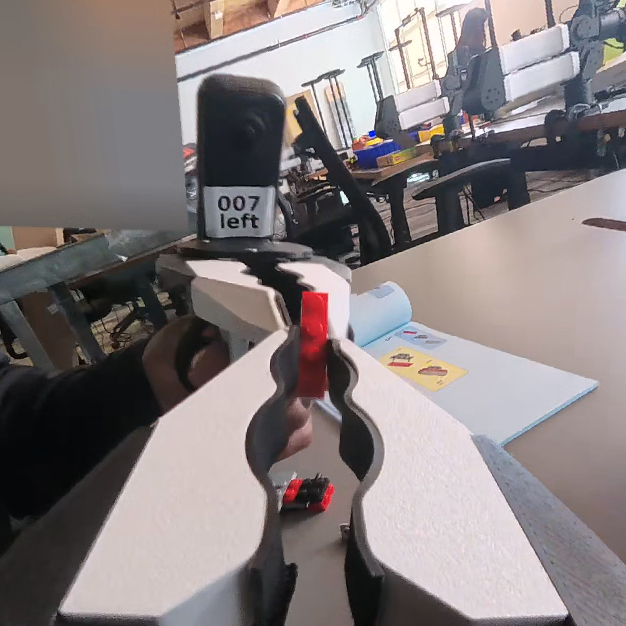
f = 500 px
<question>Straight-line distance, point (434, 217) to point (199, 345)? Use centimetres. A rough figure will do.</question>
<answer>It comes to 485 centimetres.</answer>
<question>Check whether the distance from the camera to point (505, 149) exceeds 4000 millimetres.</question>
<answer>No</answer>
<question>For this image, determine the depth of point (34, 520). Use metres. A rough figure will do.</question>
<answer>Point (34, 520) sits about 0.36 metres away.</answer>
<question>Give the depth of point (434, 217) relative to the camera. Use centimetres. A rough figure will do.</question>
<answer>Somewhere near 487 centimetres.</answer>
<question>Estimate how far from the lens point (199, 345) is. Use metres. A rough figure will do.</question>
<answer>It's roughly 0.25 metres from the lens.</answer>
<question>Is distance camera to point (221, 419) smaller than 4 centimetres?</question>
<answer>No</answer>
